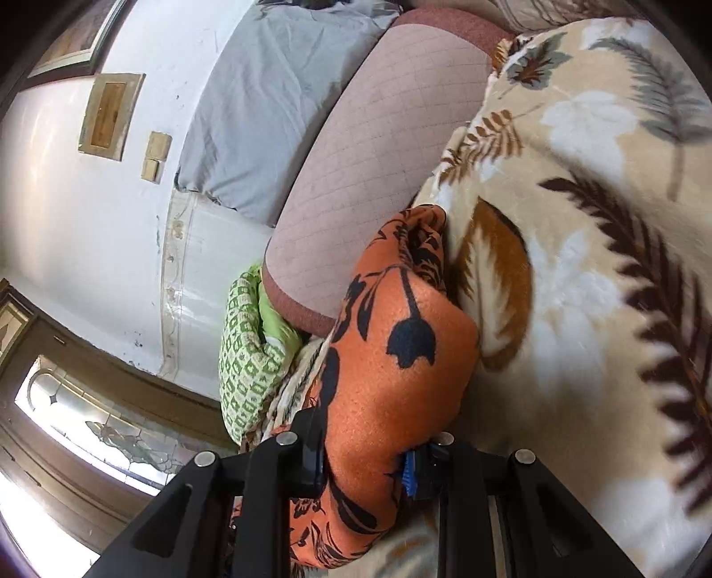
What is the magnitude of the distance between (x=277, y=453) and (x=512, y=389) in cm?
15.0

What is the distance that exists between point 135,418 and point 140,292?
2.020 feet

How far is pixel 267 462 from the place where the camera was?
64 mm

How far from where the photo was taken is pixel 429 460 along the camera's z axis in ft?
0.234

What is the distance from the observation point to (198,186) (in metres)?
0.597

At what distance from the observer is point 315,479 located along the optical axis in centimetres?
6.6

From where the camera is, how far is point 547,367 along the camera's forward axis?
135 millimetres

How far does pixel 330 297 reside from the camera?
576mm

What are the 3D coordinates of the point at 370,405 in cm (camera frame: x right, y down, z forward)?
(0.3, 2.5, 7.1)

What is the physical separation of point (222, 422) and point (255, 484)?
143.1 cm

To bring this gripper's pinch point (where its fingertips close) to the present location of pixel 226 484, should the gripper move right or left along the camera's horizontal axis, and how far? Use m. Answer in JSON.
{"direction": "left", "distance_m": 0.040}

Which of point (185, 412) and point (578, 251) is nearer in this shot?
point (578, 251)

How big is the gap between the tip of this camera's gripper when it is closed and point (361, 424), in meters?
0.058

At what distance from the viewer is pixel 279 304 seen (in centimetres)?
64.3

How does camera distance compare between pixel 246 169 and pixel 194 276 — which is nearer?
pixel 246 169

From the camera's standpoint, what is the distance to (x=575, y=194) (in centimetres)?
13.8

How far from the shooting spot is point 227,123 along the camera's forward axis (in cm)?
49.1

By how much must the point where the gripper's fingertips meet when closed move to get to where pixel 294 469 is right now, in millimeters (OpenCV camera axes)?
(-20, 9, -60)

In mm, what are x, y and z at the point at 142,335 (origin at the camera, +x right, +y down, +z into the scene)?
(-1131, 112, 1083)

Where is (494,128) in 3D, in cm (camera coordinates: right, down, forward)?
(15.8, -22.0, 24.1)

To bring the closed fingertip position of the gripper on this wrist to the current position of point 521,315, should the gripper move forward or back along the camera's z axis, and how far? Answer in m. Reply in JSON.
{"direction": "forward", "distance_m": 0.038}

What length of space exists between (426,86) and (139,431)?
160.0 cm

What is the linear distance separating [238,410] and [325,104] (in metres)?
0.819

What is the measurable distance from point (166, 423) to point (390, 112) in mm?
1480

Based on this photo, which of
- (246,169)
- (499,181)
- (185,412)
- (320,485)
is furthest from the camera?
(185,412)

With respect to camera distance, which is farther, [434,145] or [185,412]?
[185,412]

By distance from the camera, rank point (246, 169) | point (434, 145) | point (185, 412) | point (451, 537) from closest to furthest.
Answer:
point (451, 537), point (434, 145), point (246, 169), point (185, 412)
